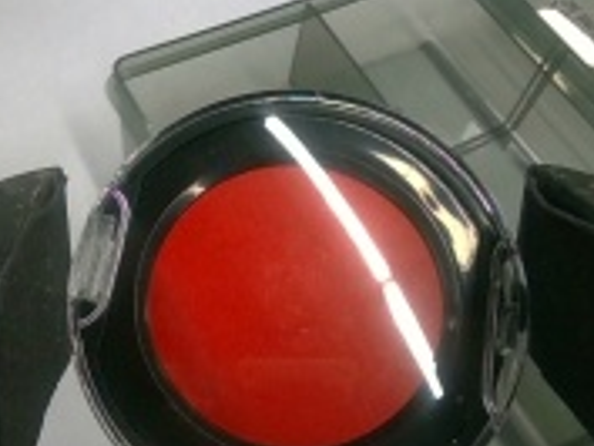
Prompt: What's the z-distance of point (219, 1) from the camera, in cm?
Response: approx. 27.6 centimetres

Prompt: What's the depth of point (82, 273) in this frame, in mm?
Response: approx. 86 millimetres

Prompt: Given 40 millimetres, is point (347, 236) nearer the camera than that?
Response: no

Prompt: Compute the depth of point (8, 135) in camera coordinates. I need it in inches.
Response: approx. 9.1 inches

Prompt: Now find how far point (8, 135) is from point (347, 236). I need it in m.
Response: approx. 0.174 metres

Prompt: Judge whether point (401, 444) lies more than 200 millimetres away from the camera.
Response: no

